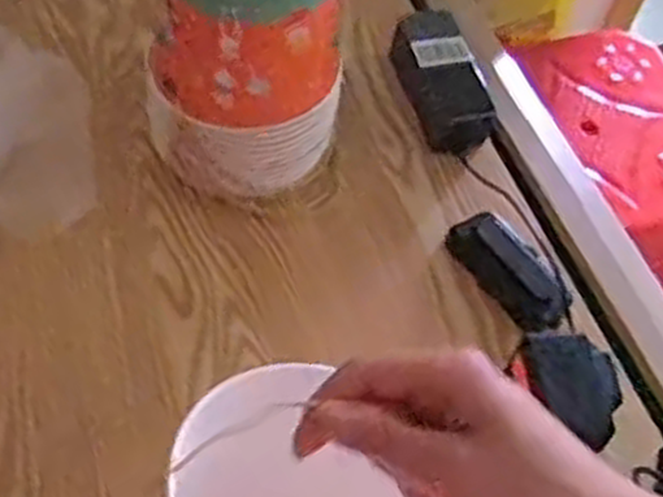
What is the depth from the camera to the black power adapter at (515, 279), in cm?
77.1
